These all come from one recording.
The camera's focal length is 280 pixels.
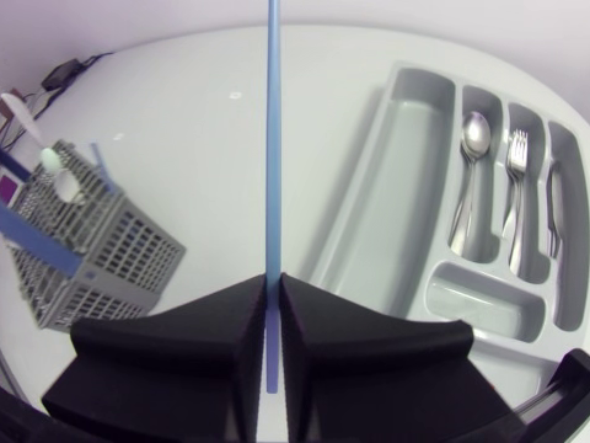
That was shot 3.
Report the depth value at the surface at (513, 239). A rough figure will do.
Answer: Around 0.23 m.
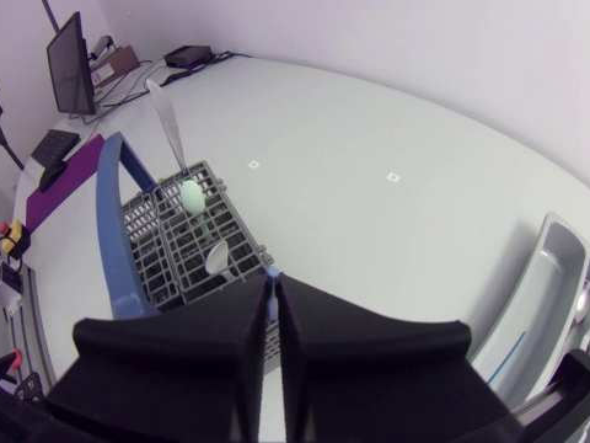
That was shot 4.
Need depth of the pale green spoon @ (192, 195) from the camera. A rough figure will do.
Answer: Around 0.25 m.
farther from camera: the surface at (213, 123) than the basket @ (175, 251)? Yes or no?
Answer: Yes.
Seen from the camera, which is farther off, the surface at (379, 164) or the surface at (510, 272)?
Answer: The surface at (379, 164).
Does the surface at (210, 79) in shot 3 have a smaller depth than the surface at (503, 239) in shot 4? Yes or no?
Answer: No.
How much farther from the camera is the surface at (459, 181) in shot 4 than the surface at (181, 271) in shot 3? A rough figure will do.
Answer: 0.10 m.
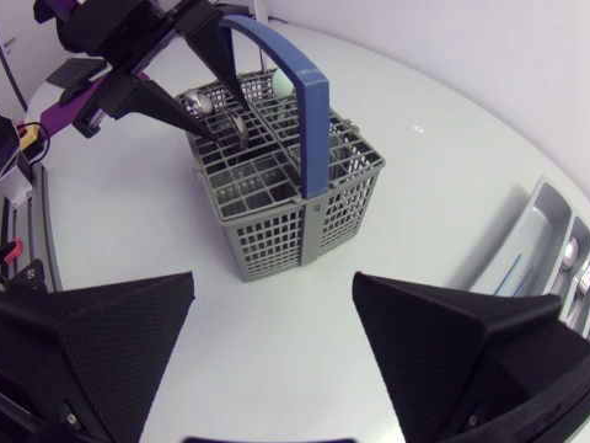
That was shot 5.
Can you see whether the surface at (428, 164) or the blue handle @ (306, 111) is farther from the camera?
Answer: The surface at (428, 164).
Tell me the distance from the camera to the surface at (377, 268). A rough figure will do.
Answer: Around 0.30 m.
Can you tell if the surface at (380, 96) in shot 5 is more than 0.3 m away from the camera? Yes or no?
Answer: Yes.
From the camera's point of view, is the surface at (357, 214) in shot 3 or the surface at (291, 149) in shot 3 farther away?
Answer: The surface at (291, 149) in shot 3.
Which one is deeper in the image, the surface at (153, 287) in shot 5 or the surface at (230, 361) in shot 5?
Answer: The surface at (230, 361) in shot 5.
